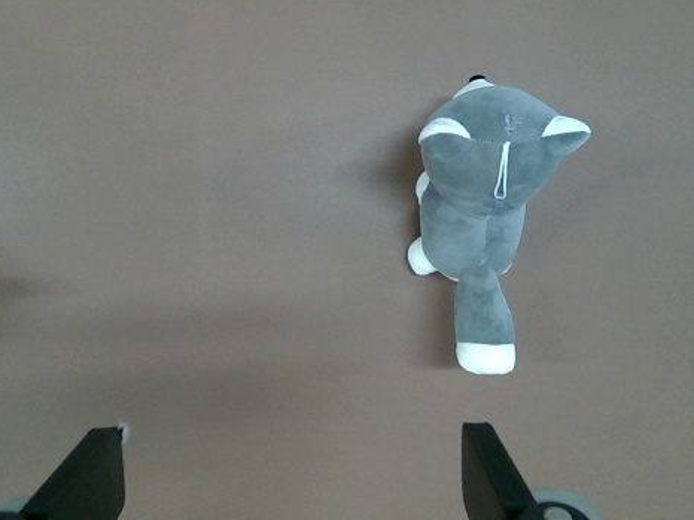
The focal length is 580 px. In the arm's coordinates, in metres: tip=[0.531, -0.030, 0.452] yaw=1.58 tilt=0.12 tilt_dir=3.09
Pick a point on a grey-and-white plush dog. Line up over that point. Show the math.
Grey-and-white plush dog: pixel (492, 200)
Spot straight below the gripper: (314, 281)
Offset right in the picture ≈ 0.155 m
Offset up in the picture ≈ 0.079 m
Picture right, in the arm's axes = (cos(yaw), sin(yaw)) = (cos(1.58), sin(1.58)) = (-0.009, 1.000)
Picture up, in the arm's axes = (-sin(yaw), cos(yaw)) = (-1.000, -0.009)
Move = offset right * picture right + offset up * picture up = 0.155 * (-0.009, 1.000) + 0.079 * (-1.000, -0.009) = (-0.080, 0.154) m
New position = tip + move = (0.531, -0.030) + (-0.080, 0.154) = (0.451, 0.124) m
Length of the move = sqrt((-0.080)^2 + 0.154^2) = 0.174 m
Lined up before the move (within 0.02 m)? 0.174 >= 0.02, so no
